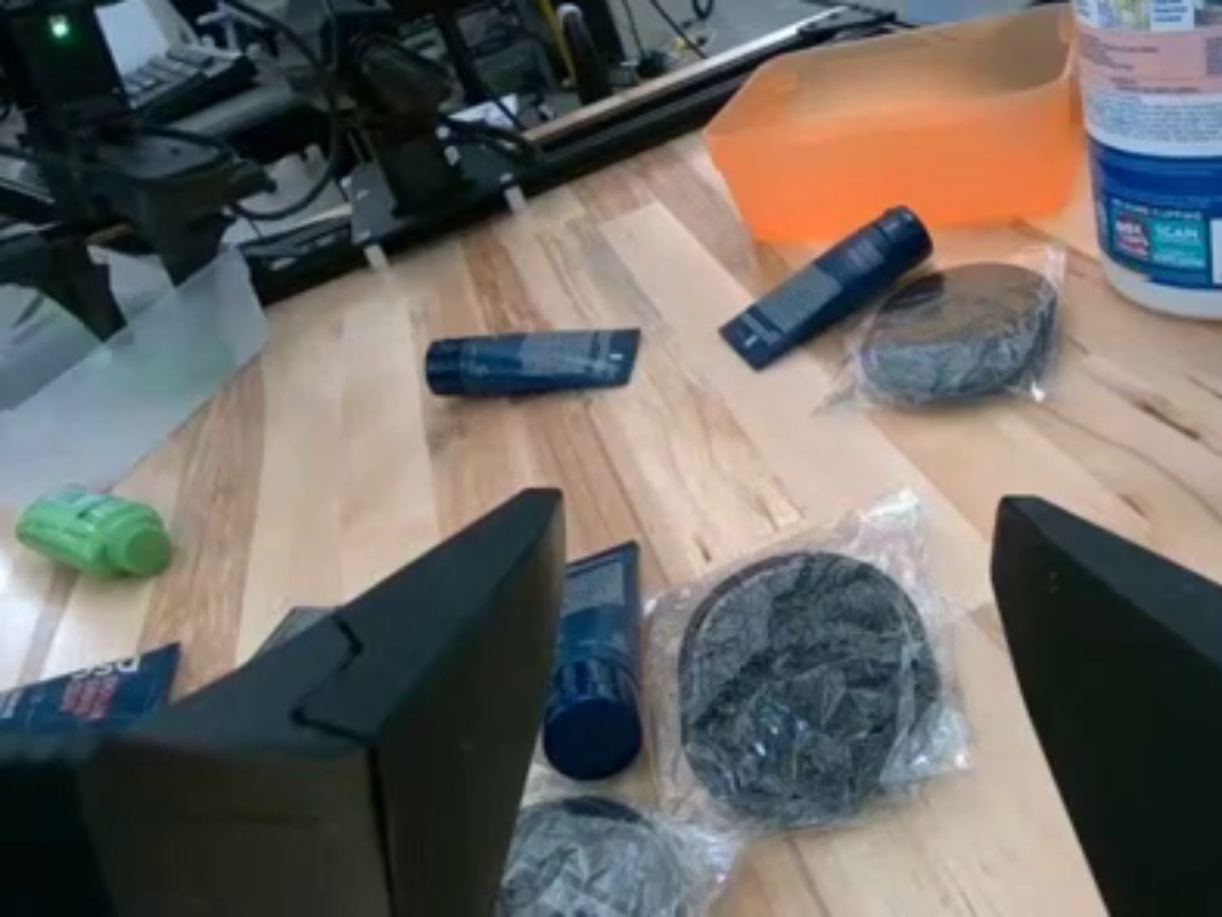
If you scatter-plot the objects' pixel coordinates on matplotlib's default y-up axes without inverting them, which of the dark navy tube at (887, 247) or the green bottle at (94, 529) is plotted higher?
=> The green bottle
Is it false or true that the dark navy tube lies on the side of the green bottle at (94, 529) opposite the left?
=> True
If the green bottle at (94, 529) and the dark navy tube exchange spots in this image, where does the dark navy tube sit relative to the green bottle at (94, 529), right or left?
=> Left
